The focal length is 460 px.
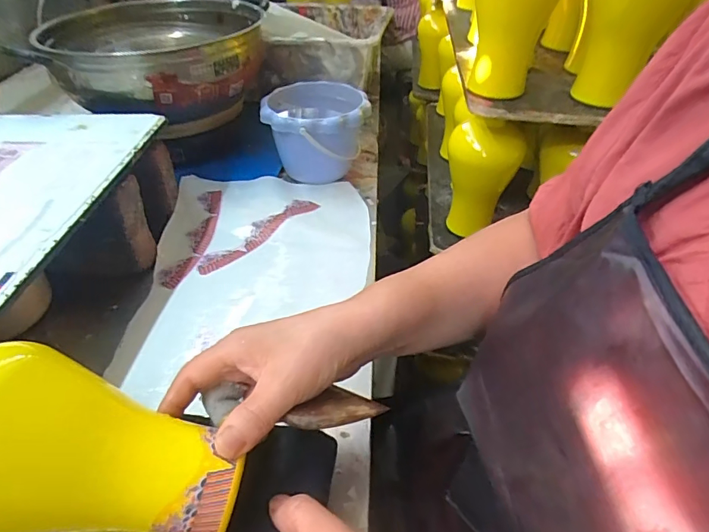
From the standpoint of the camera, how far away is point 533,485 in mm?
226

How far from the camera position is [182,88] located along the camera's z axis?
622mm

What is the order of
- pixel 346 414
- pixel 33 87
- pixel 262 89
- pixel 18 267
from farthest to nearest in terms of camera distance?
pixel 33 87, pixel 262 89, pixel 18 267, pixel 346 414

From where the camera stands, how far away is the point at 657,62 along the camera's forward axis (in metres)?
0.25

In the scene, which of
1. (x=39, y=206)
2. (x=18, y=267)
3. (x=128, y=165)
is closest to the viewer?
(x=18, y=267)

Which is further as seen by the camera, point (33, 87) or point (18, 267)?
point (33, 87)

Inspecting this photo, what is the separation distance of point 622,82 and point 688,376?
46.8 centimetres

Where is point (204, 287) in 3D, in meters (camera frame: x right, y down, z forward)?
(-0.178, 0.025, 0.536)

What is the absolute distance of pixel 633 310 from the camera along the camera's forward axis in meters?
0.20

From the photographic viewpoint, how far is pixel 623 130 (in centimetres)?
26.3

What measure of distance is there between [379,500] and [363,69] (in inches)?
29.80

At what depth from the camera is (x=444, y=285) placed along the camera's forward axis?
1.146 feet

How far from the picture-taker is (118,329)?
1.613 ft

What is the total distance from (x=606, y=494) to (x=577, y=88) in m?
0.52

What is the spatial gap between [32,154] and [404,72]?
2.09 m

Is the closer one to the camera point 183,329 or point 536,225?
point 536,225

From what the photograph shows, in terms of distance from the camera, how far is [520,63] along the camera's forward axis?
0.55m

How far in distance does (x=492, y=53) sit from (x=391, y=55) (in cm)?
182.3

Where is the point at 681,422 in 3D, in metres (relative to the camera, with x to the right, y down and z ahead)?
(0.120, 0.057, 0.177)

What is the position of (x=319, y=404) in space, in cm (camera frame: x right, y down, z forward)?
(-2.3, 8.7, 29.0)

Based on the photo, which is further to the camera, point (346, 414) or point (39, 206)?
point (39, 206)

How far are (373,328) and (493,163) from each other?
0.42 metres

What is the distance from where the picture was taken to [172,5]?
880 millimetres
